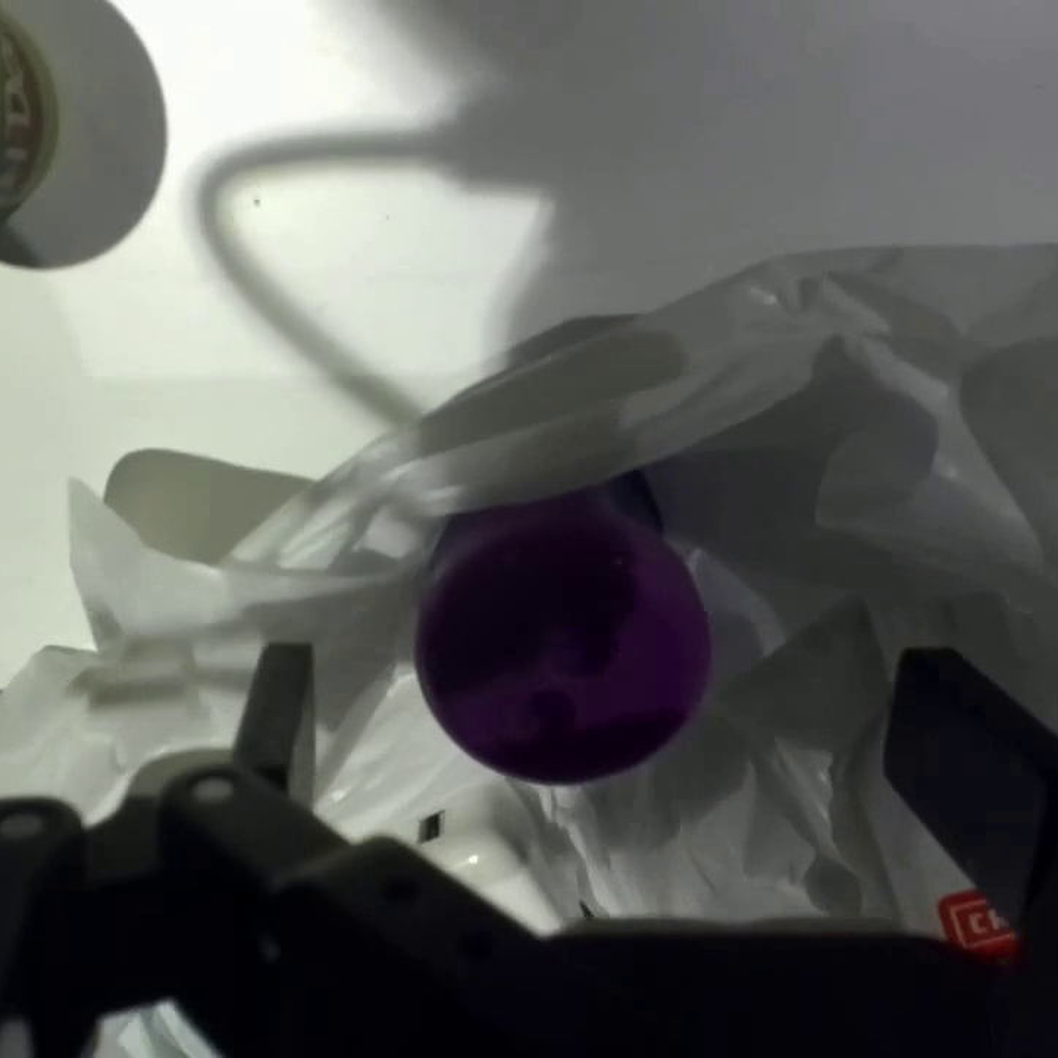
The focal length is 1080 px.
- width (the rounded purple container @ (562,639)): 44 millimetres.
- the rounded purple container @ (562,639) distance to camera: 160 millimetres.
